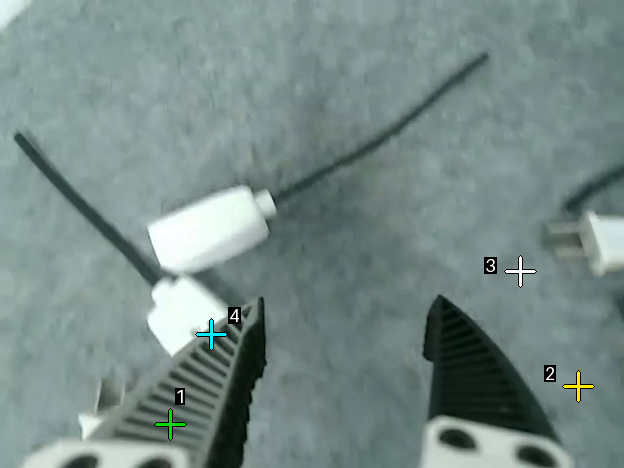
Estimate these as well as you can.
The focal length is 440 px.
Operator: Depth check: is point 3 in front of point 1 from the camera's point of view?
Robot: nope
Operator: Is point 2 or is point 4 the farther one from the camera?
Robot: point 2
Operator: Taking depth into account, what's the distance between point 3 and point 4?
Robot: 13.5 centimeters
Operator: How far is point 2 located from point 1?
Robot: 17.0 centimeters
